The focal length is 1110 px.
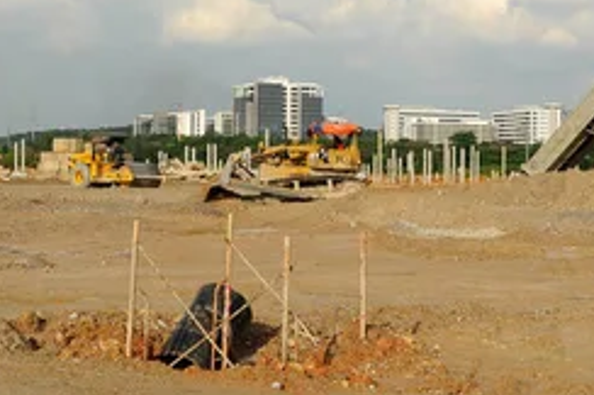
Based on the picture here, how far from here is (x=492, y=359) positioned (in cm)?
1392

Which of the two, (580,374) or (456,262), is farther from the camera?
(456,262)

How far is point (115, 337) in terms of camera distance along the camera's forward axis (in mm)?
15046

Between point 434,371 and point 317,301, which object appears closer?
point 434,371

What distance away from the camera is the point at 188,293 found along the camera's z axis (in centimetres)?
1895

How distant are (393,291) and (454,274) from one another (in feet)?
8.50

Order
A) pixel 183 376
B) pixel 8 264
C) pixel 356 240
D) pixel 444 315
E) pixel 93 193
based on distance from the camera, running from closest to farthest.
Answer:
pixel 183 376, pixel 444 315, pixel 8 264, pixel 356 240, pixel 93 193

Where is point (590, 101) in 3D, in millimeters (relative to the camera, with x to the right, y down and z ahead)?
(8007, -2618, 30028)

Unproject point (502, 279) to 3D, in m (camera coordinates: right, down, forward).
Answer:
(3.85, 1.53, 20.68)

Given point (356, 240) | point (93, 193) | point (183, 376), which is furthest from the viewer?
point (93, 193)

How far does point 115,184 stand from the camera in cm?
4606

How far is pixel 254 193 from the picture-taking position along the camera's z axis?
37676mm

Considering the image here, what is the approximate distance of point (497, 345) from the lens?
1469cm

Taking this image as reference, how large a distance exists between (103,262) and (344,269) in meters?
5.03

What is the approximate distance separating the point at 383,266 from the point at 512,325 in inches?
269

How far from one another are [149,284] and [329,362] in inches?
258

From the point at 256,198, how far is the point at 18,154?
104ft

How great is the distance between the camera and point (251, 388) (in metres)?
12.2

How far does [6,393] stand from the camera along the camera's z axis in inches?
451

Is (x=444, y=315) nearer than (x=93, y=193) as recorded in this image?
Yes

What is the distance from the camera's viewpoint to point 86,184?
153 ft

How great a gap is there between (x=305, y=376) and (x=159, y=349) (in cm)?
247

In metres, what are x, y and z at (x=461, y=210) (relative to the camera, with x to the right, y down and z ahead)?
(4.35, 0.36, 29.26)
